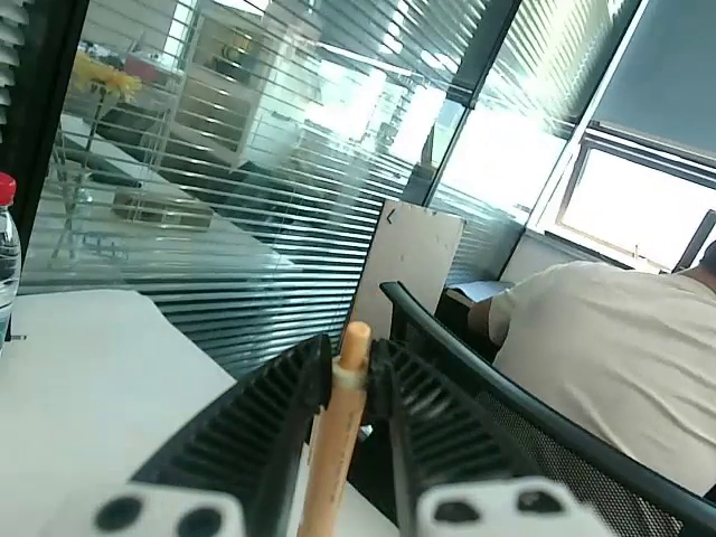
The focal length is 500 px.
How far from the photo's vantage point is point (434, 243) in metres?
1.422

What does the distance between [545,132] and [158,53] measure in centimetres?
137.1

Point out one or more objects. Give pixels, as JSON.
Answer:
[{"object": "yellow pen", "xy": [337, 437]}]

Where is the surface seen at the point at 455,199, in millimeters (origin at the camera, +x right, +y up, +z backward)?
(252, 202, -1469)

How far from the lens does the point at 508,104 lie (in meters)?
1.439

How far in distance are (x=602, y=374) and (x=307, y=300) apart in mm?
668

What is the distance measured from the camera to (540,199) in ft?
6.458

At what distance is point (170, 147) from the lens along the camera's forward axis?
767mm

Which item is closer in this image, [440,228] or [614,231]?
[440,228]

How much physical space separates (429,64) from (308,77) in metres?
0.340

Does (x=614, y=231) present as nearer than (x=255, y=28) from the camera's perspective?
No

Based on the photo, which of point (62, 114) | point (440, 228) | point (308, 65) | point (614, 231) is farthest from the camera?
point (614, 231)

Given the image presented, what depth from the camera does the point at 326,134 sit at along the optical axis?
0.987 meters

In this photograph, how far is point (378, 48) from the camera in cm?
97.0

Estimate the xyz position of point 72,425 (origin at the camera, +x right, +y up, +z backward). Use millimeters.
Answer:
(-284, -150, -485)

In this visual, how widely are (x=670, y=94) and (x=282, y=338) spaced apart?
5.239 feet

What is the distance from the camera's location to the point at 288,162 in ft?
3.124

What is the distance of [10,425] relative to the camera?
45.4 cm
